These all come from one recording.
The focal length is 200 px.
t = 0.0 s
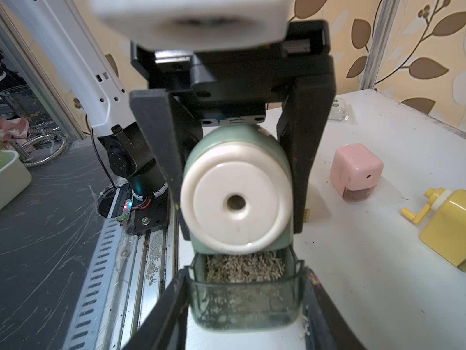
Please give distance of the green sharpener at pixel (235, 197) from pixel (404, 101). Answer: ~77.1cm
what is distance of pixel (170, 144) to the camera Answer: ~10.6cm
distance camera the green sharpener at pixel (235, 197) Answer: ~9.5cm
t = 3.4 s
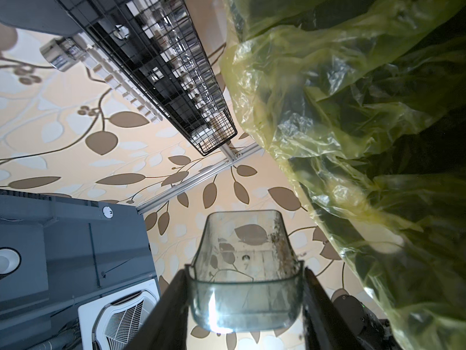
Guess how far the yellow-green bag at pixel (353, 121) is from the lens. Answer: ~14.7cm
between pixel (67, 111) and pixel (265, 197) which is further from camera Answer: pixel (265, 197)
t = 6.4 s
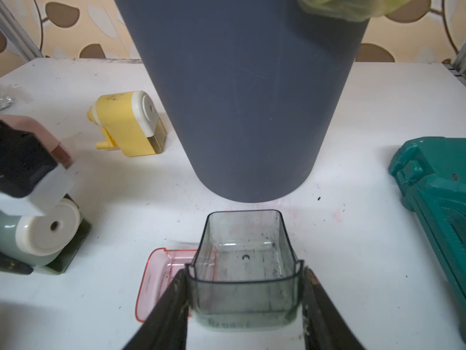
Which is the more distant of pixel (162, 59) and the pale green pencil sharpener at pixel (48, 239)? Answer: the pale green pencil sharpener at pixel (48, 239)
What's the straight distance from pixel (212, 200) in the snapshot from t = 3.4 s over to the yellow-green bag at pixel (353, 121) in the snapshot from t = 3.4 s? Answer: ~84.8cm
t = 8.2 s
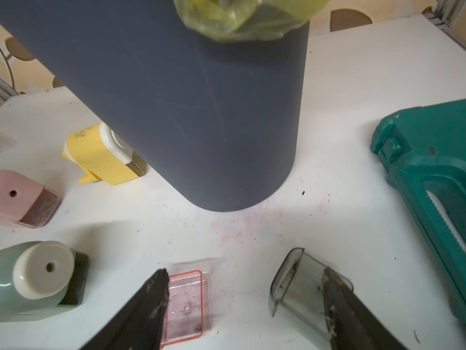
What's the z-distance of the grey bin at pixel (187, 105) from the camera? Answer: ~11.8cm
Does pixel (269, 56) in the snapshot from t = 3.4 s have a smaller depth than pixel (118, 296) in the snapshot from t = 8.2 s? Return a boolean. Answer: true
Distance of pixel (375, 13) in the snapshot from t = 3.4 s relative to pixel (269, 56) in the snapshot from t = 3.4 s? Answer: ~6.6cm
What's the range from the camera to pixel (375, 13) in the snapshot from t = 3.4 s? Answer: ~10.4cm
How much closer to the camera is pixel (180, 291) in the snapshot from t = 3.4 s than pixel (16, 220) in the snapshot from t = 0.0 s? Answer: 34.5cm
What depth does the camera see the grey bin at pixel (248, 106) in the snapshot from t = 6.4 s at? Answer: ~13.9cm
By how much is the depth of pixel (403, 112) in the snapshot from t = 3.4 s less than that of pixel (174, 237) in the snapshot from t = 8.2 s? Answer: 11.9cm
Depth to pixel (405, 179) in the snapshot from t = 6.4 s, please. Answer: ~21.8cm
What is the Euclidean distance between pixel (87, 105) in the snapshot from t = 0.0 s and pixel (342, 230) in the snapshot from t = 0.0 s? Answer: ~42.6cm
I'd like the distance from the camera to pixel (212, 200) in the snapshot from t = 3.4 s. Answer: ~96.0cm
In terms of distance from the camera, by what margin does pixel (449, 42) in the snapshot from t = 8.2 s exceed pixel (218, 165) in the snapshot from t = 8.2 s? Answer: ~16.6cm
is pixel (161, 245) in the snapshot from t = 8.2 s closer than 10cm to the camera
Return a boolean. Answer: false
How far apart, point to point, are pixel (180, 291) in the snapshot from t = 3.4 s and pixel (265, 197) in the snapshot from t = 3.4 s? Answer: ~81.4cm
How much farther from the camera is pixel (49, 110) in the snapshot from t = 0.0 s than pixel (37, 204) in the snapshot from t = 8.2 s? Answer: 27.2cm
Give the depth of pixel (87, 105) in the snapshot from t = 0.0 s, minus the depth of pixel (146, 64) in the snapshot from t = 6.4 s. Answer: 13.5cm
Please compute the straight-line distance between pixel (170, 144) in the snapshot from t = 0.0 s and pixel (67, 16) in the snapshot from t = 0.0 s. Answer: ~27.0cm
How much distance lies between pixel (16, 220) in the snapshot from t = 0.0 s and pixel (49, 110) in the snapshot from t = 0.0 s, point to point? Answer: ~30.6cm
